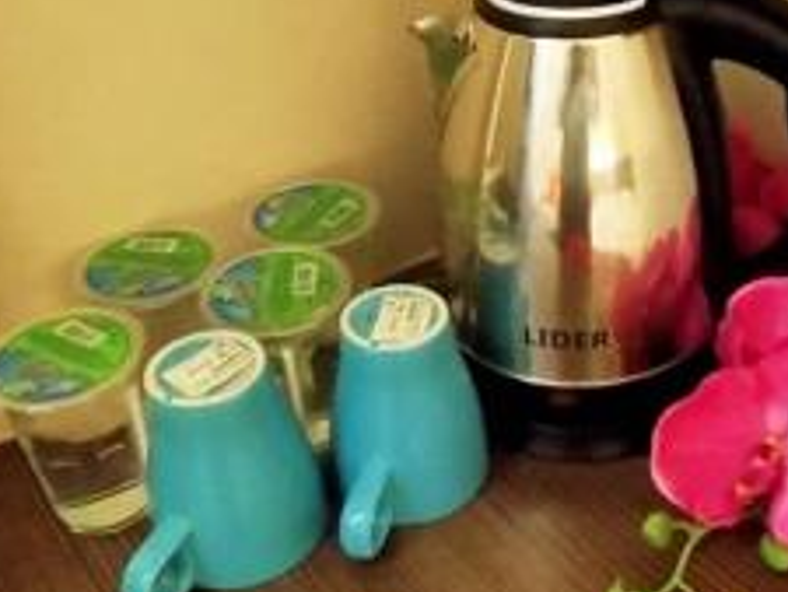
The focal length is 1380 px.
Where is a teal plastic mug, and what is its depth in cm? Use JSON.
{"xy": [218, 474], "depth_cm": 57.5}
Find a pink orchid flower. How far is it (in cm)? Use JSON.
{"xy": [775, 446], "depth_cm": 60.1}
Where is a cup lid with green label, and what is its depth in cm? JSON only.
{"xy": [61, 359], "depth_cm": 60.9}
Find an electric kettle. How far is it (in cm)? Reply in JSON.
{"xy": [611, 183], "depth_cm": 59.3}
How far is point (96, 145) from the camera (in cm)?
64.5
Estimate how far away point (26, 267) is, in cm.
65.3
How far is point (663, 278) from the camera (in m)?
0.626
